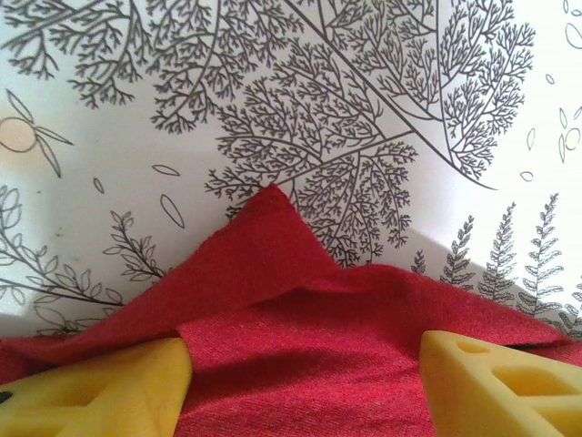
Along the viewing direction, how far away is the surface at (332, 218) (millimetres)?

I'd estimate 98 mm.

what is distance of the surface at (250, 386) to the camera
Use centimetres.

Its depth is about 9.6 cm.

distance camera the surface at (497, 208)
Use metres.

Looks like 0.117 m.

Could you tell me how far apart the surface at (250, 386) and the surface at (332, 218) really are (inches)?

Roughly 2.0 in in a straight line.

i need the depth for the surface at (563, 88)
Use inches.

4.4 in, roughly.

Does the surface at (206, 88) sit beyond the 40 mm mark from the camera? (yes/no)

yes

